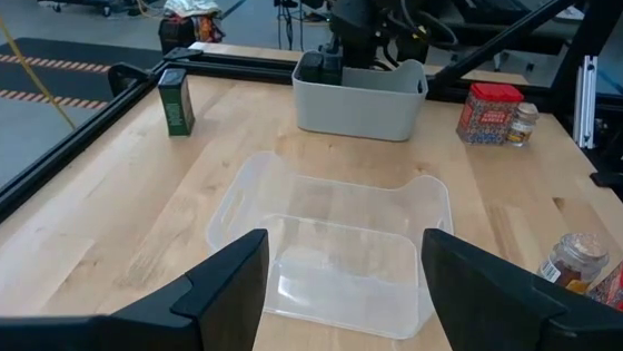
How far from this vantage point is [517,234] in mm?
408

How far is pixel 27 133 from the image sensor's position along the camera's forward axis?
2034 millimetres

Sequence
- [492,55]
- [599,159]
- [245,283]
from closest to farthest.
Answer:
[245,283] → [599,159] → [492,55]

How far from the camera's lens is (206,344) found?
0.202 ft

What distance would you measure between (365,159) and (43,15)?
4.530m

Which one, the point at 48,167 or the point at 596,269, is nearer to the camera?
the point at 596,269

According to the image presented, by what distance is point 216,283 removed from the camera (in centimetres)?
7.1

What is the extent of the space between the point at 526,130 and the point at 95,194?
59.8cm

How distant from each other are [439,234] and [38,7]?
511.1 centimetres

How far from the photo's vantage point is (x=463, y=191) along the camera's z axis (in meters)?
0.466

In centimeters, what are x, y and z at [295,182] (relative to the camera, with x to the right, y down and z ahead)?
(-2.1, 0.9, 46.2)

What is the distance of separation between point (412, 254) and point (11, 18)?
4.678m

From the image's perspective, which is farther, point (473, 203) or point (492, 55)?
point (492, 55)

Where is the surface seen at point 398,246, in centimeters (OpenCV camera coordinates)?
(9.4, 7.7, 38.5)

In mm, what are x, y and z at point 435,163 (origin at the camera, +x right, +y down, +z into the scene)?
(176, -17, 511)

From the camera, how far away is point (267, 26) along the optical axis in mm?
3447

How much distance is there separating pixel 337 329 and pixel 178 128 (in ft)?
1.194

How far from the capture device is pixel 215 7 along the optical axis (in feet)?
8.868

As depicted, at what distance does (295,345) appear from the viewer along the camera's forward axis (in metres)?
0.293

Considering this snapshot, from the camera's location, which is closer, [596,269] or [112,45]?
[596,269]

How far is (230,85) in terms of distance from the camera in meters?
0.678

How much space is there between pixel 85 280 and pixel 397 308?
0.292m

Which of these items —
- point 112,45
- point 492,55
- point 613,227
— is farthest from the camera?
point 112,45
